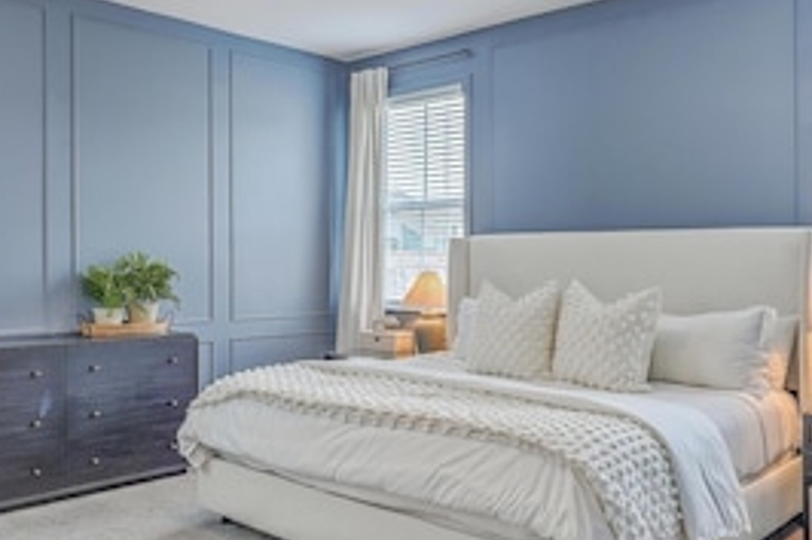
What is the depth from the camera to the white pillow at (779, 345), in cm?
381.2
